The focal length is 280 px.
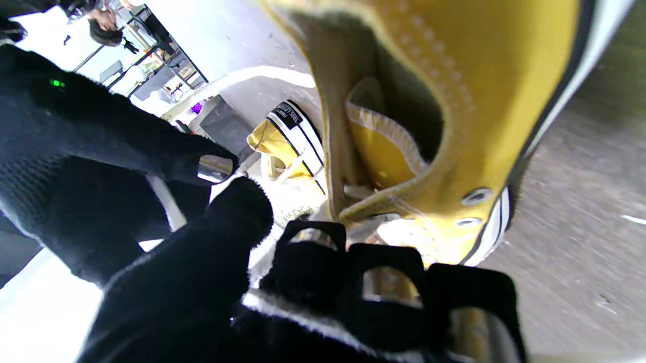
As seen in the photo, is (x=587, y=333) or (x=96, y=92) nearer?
(x=96, y=92)

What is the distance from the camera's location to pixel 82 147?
0.115 m

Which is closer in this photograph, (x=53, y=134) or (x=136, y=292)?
(x=136, y=292)

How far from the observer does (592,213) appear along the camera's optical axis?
104 millimetres

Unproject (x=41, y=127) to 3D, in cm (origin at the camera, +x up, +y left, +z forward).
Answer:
(2.8, 10.9, 10.9)

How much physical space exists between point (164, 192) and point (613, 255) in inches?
8.31

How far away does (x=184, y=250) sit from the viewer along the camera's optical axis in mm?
88

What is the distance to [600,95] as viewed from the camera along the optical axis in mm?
73

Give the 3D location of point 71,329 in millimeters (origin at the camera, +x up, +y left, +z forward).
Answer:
(-343, 617, 692)

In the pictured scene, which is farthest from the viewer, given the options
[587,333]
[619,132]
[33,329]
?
[33,329]

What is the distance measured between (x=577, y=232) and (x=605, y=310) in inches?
2.45

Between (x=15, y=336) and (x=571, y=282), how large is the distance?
1.135 meters

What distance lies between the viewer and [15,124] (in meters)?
0.108

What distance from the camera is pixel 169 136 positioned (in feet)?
0.416

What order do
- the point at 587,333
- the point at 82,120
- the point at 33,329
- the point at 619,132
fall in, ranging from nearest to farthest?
the point at 619,132 → the point at 82,120 → the point at 587,333 → the point at 33,329

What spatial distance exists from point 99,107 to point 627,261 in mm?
222

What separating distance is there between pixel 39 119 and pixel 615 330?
293 mm

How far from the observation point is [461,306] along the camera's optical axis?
0.080m

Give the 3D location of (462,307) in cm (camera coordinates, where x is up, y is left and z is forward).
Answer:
(-3.3, -4.4, 8.0)

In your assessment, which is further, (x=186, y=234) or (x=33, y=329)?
(x=33, y=329)

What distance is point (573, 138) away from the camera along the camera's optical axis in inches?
3.49

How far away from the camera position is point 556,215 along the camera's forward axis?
12.0 centimetres
